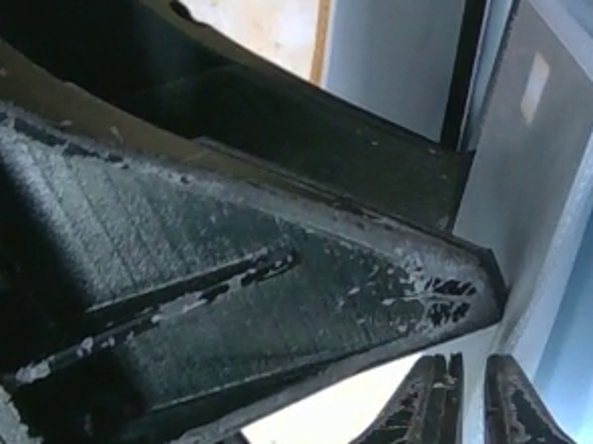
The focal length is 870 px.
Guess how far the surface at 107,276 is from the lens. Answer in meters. approximately 0.152 meters
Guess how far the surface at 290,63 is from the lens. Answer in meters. approximately 0.273 meters
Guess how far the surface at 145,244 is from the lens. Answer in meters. approximately 0.148 meters
